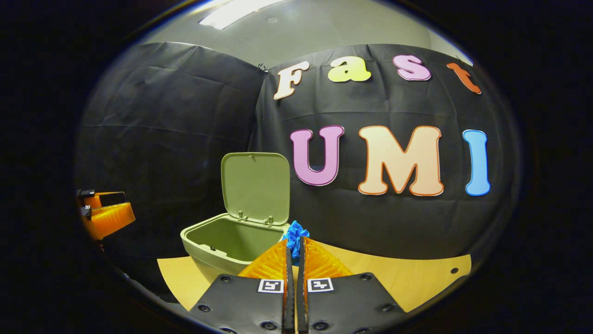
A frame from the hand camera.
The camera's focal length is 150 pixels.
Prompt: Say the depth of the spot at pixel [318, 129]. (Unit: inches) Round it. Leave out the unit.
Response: 27

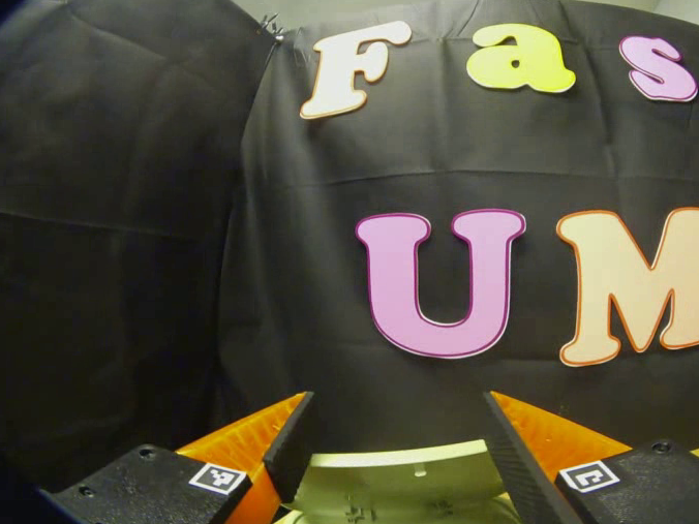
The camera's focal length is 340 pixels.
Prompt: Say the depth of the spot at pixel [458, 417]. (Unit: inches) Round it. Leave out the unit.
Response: 21

